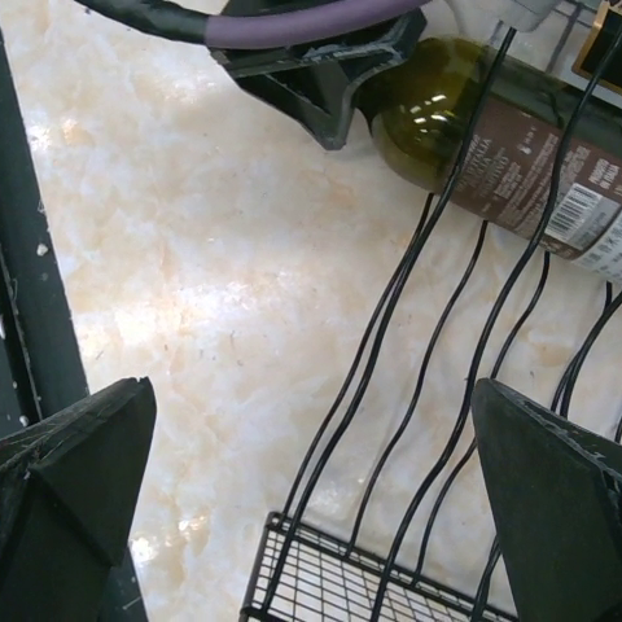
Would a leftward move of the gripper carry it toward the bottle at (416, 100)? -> Nope
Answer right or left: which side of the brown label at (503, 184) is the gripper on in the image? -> Left
